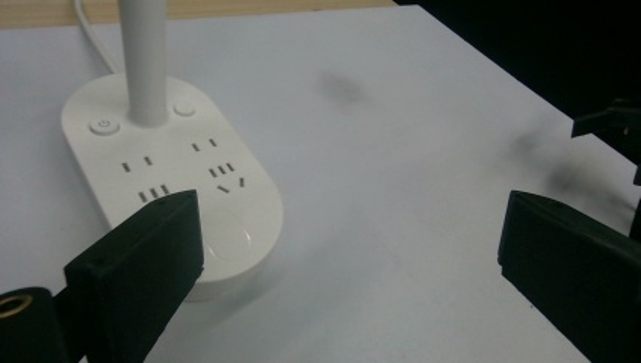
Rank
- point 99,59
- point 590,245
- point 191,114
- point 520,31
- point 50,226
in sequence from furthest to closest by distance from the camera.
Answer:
point 520,31 → point 99,59 → point 191,114 → point 50,226 → point 590,245

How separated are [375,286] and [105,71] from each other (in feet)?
0.93

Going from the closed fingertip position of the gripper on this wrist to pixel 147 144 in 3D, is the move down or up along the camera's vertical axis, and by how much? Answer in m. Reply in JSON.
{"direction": "up", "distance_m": 0.031}

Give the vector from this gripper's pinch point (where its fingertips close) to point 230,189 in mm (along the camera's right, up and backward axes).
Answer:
(-68, 2, -97)

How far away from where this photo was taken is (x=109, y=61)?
267 millimetres

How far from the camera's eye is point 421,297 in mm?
249

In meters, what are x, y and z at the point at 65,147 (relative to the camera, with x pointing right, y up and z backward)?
(-0.177, 0.024, -0.226)

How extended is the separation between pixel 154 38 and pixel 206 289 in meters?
0.14

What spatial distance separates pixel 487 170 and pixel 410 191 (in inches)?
5.09

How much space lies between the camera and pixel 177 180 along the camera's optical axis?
202 millimetres

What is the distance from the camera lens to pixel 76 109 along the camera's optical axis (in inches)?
8.28

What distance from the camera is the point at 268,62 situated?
366mm

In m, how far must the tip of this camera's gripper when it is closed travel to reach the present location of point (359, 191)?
0.18

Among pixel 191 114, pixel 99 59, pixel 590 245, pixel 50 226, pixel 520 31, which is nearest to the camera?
pixel 590 245

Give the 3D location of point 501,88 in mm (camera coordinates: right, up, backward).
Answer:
(295, 153, -533)

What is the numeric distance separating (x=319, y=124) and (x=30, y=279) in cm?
24.6

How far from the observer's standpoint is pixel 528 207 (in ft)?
0.27

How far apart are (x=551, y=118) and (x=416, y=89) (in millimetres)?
260

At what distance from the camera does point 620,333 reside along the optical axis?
0.06 meters

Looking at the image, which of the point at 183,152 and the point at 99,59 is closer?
the point at 183,152

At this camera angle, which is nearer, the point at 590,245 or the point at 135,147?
the point at 590,245

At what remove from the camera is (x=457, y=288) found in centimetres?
26.5

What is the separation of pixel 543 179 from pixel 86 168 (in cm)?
47.2

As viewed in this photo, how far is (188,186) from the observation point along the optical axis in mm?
202

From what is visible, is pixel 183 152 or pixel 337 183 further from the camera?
pixel 337 183

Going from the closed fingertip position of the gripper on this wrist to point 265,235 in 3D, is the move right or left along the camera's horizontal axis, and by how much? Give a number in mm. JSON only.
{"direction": "left", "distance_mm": 43}

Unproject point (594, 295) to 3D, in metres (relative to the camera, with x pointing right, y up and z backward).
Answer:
(0.056, -0.023, -0.067)
